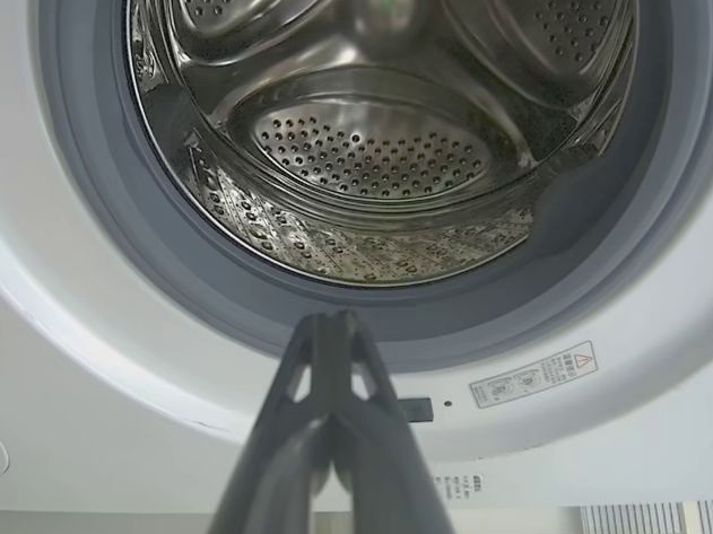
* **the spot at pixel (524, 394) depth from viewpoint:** 37 cm.
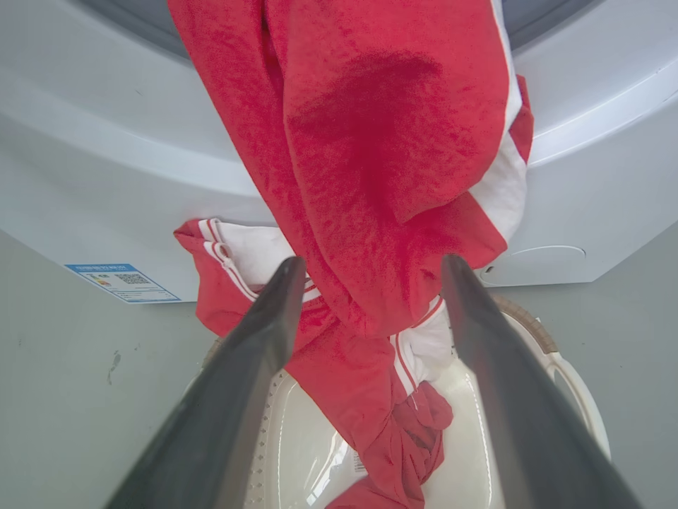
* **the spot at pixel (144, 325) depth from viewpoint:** 47 cm.
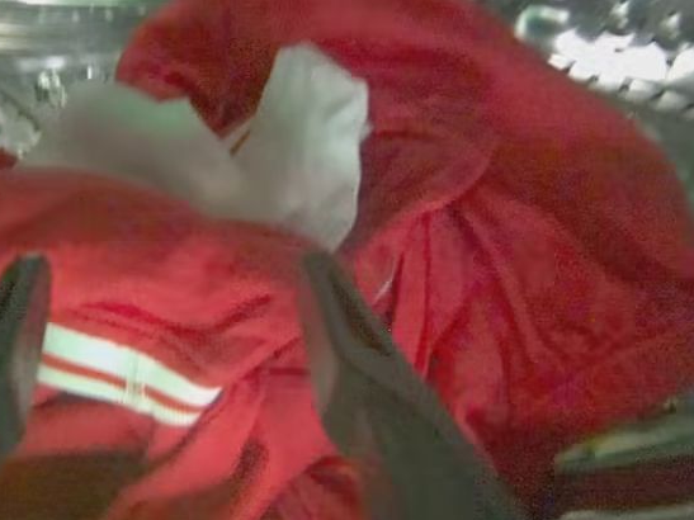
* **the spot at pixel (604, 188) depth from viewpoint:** 22 cm.
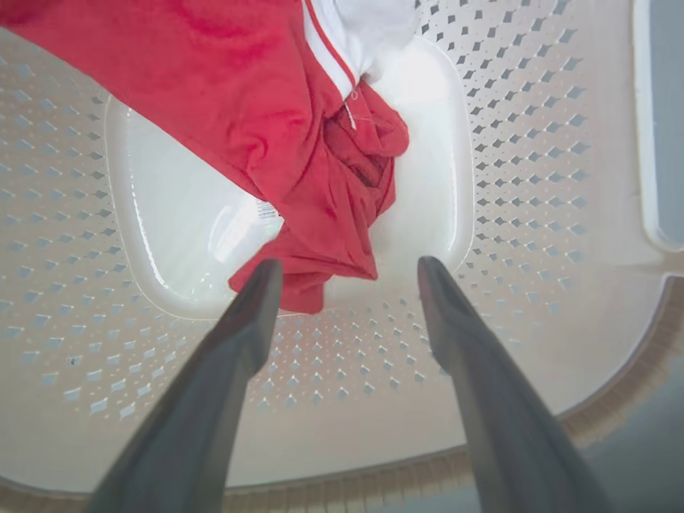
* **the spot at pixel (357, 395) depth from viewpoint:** 17 cm.
